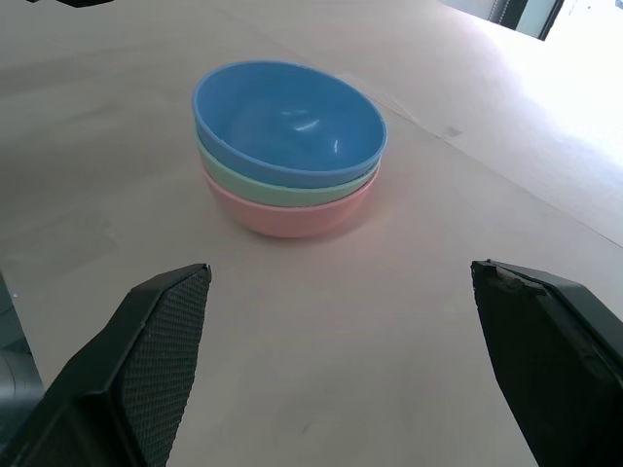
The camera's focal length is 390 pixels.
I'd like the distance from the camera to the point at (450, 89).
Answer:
Looks like 47.6 cm.
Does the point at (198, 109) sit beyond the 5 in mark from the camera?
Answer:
Yep
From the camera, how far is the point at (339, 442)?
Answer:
Approximately 18.8 cm.
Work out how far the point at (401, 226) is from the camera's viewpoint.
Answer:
It's roughly 30.3 cm from the lens.
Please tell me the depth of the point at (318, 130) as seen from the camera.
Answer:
The camera is 30.4 cm from the point at (318, 130).
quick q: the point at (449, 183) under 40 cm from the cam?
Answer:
Yep
